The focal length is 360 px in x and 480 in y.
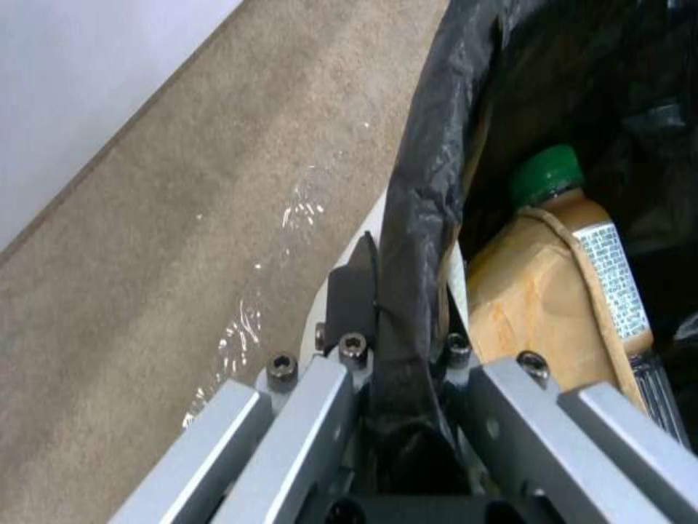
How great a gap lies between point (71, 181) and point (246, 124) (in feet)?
0.689

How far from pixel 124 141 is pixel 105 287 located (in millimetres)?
144

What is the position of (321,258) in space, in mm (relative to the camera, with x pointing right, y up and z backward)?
(-36, 3, -460)

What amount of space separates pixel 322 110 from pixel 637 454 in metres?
0.518

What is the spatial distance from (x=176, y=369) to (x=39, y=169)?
0.658 ft

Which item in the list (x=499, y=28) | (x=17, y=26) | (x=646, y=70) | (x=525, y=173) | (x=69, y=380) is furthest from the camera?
(x=69, y=380)

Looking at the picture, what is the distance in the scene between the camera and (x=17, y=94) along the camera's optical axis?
0.292 meters

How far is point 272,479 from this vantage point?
6.3cm

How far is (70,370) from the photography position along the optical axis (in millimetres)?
356

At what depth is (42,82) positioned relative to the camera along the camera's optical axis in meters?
0.307

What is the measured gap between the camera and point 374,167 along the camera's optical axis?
528 millimetres

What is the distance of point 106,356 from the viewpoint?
36.8 cm

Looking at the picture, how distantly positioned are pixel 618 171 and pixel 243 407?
0.704ft

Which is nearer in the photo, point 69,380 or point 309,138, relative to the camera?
point 69,380

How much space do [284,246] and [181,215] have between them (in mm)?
127

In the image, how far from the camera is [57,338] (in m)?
0.362

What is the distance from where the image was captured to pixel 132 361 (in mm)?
372

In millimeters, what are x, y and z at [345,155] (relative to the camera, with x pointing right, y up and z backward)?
(-6, 117, -520)

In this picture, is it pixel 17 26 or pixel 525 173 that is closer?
pixel 525 173

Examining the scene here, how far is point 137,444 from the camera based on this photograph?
35.1 cm

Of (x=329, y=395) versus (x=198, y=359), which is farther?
(x=198, y=359)

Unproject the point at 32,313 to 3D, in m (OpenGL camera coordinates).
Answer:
(-0.326, -0.040, -0.362)

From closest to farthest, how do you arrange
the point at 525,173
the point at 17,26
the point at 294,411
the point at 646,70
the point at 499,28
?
the point at 294,411 < the point at 499,28 < the point at 646,70 < the point at 525,173 < the point at 17,26
